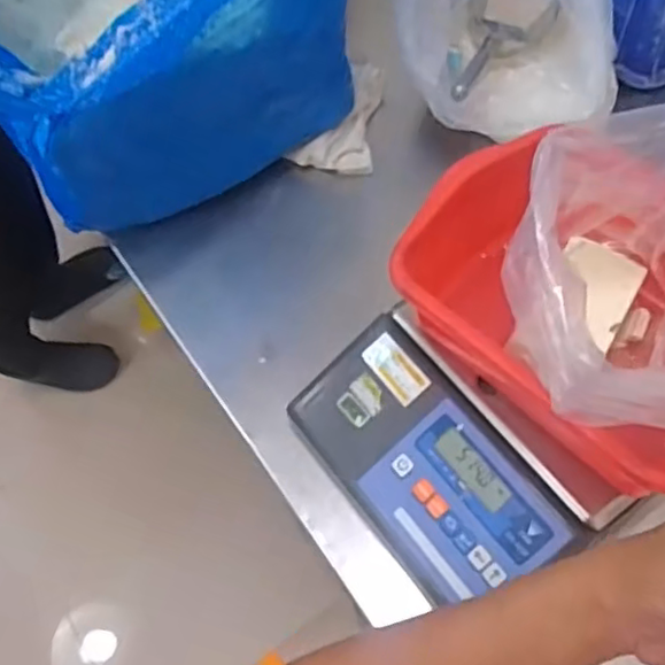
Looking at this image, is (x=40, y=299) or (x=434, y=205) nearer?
(x=434, y=205)

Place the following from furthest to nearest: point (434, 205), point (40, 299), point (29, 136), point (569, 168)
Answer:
1. point (40, 299)
2. point (29, 136)
3. point (434, 205)
4. point (569, 168)

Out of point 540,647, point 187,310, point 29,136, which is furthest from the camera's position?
point 187,310

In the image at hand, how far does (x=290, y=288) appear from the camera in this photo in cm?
75.9

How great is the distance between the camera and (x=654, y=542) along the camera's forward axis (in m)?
0.340

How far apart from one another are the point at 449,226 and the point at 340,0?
28.9 centimetres

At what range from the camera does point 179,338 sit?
0.725 meters

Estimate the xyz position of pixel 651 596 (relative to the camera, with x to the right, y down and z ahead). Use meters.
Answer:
(0.144, 0.119, 0.322)

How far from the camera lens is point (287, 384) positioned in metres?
0.712

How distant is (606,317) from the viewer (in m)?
0.544

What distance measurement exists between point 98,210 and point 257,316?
0.621 ft

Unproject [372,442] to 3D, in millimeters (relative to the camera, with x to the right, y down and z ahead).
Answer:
(35, 93, 617)

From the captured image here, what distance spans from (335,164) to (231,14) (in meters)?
0.213

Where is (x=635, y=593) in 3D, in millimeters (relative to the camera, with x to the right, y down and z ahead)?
(139, 119, 328)

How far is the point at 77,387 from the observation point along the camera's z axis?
67.69 inches

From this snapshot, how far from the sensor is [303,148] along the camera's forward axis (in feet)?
2.745

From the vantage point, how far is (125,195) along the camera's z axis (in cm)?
75.3

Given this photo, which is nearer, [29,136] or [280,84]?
[29,136]

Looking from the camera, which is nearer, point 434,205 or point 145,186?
point 434,205

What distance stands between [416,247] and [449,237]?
3.5 cm

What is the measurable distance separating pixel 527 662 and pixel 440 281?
31.7 centimetres

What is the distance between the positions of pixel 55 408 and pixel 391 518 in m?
1.337

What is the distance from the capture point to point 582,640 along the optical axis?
351 mm
